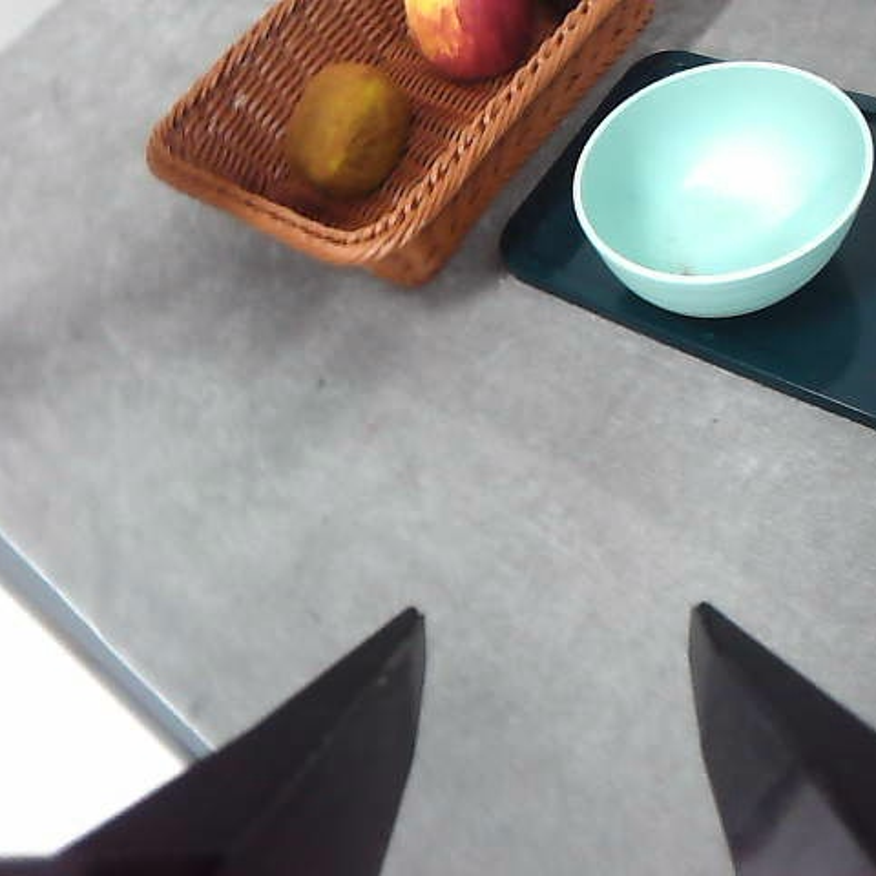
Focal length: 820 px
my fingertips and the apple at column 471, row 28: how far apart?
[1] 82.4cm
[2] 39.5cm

2

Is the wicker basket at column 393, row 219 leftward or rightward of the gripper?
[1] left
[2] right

1

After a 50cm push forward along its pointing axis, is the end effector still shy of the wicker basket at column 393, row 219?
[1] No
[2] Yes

1

